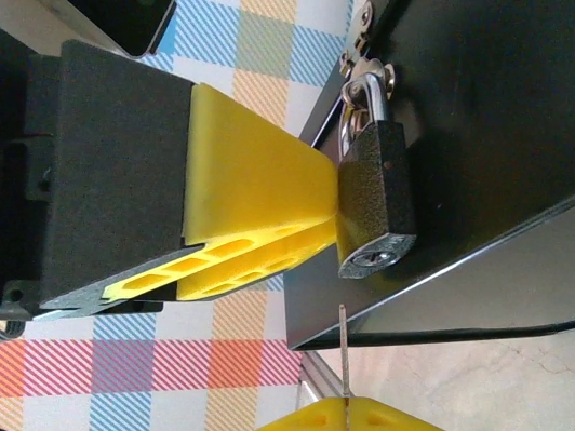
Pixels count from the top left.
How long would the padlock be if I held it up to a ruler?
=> About 5.0 cm
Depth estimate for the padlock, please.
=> About 9.6 cm
